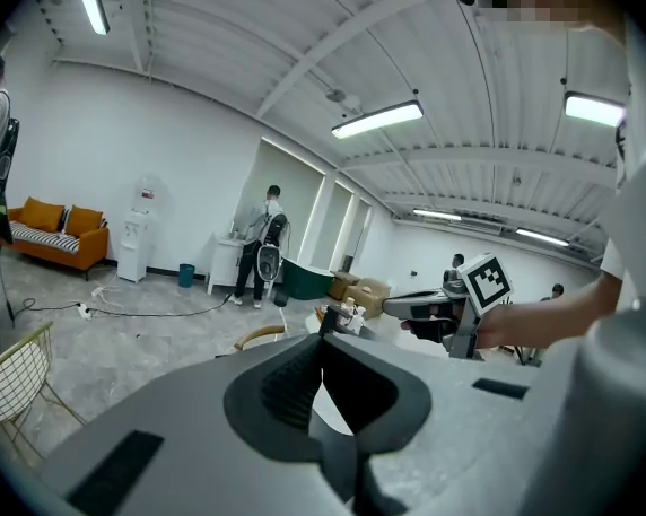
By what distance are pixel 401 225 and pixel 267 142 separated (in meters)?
4.17

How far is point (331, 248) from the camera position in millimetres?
4104

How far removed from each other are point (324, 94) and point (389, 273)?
462.0 centimetres

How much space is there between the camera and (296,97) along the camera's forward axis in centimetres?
166.9

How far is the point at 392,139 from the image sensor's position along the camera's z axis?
206.1 cm

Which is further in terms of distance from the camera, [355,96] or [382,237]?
[382,237]

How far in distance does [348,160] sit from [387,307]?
136.21 inches

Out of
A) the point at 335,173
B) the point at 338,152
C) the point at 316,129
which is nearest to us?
the point at 316,129

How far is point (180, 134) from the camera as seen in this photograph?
155.0 centimetres

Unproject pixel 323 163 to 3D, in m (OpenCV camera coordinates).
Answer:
(0.021, -1.971, 3.249)

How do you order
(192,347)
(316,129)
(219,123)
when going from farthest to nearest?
1. (316,129)
2. (219,123)
3. (192,347)

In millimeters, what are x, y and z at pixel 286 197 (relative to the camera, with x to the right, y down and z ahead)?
(-677, -1133, 2999)

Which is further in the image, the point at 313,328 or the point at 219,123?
the point at 219,123

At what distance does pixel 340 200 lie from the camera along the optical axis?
3850mm

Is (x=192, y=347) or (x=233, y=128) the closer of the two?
(x=192, y=347)

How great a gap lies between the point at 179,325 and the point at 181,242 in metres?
1.32

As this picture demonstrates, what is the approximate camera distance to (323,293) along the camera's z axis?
11.020 ft

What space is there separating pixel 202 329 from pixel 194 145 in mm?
2373

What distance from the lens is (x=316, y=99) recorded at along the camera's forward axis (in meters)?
1.66

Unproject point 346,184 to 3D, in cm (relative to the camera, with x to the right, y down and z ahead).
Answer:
(54.7, -171.0, 375.5)

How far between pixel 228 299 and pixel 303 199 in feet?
7.45

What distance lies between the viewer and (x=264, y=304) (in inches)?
94.07

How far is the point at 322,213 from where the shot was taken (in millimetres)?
3515
